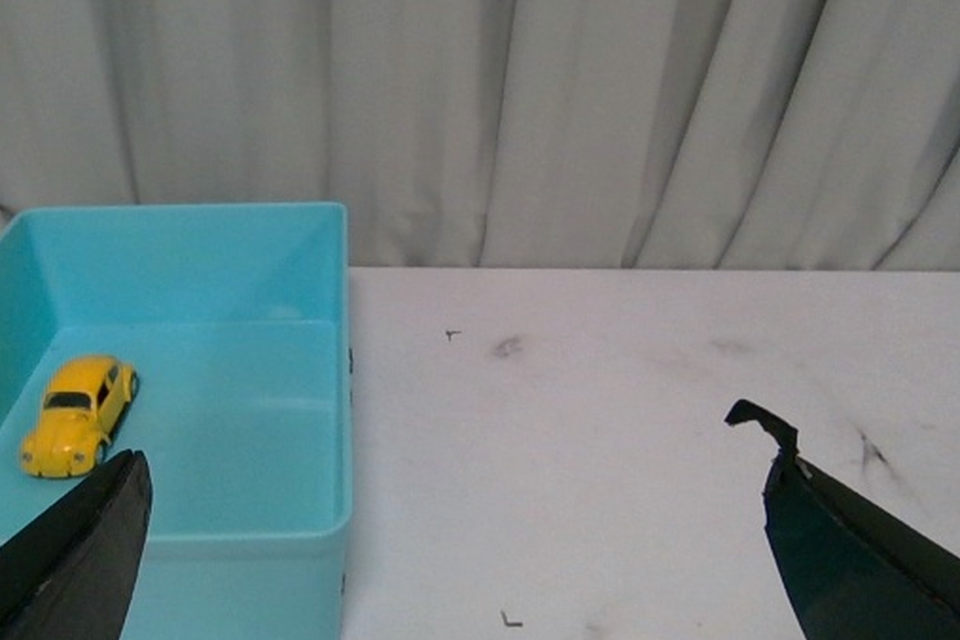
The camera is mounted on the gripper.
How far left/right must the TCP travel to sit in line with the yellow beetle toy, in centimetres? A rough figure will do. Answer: left by 18 cm
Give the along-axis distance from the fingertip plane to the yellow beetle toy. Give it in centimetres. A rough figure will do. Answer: 28 cm
